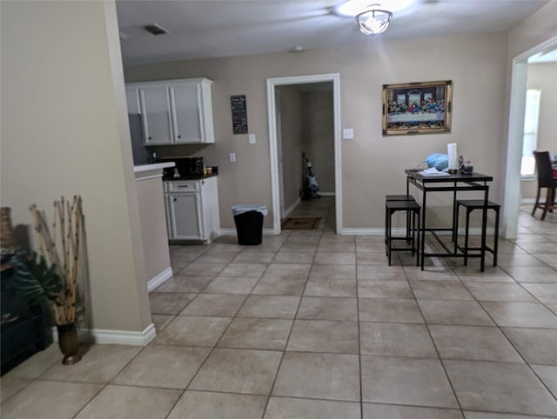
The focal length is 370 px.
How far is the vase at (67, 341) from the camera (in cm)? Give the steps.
Edge pixels: (66, 324), (72, 364)
Real size ≈ 22.8 cm
Size in the image = √((72 - 66)² + (364 - 324)²) = 40 px
Distance = focal length × real size / size in the image = 370 × 22.8 / 40 = 210.9 cm
